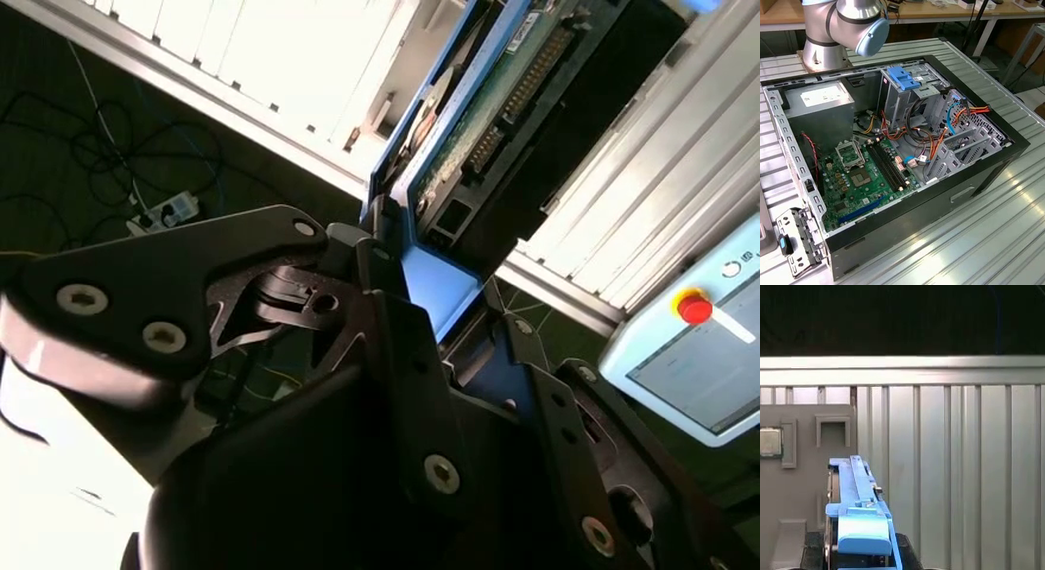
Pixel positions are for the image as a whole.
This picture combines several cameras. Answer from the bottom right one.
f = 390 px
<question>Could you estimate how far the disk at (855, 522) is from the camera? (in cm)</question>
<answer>Roughly 13.8cm from the viewpoint.</answer>
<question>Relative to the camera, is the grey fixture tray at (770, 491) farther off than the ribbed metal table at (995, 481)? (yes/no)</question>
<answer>no</answer>
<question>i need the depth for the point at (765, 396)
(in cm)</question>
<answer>Looks like 45.4cm.</answer>
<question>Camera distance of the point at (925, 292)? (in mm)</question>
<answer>I'd estimate 1315mm.</answer>
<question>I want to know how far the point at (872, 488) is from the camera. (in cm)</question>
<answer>Approximately 17.8cm.</answer>
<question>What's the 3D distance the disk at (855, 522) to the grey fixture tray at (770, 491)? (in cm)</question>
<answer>About 35.1cm, straight-line.</answer>
